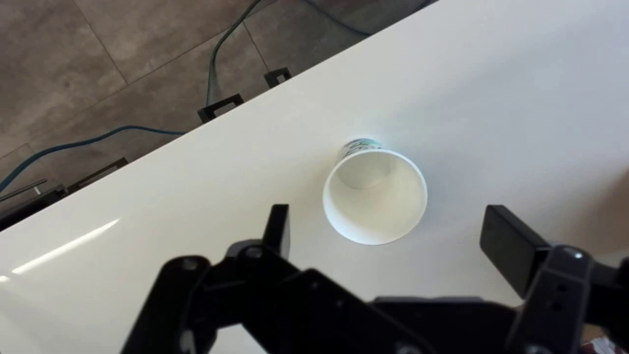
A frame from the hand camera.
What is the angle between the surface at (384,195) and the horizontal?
85°

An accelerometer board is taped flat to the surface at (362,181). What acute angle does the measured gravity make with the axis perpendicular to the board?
4°

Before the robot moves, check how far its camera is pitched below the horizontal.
71°

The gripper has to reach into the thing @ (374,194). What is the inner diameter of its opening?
82 mm

